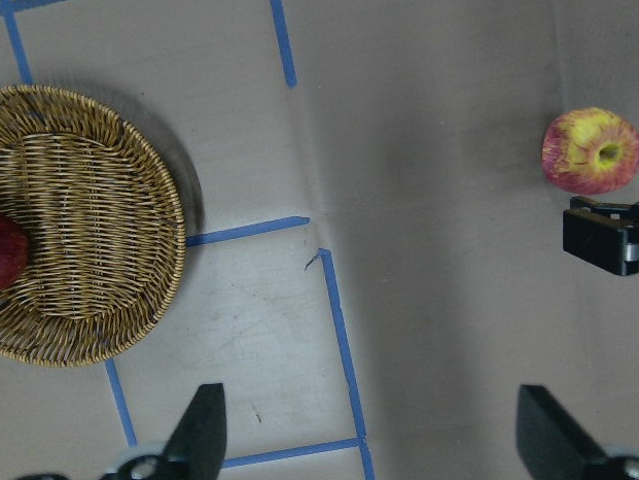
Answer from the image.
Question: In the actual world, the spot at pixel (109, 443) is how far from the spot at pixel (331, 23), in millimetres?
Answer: 476 mm

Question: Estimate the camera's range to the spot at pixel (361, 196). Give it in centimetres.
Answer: 45.1 cm

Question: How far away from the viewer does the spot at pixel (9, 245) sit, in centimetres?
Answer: 43.2 cm

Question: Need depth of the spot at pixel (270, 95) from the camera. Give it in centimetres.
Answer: 43.5 cm

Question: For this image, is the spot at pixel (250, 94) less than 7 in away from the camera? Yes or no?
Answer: no

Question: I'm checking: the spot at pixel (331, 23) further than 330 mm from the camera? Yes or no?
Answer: yes

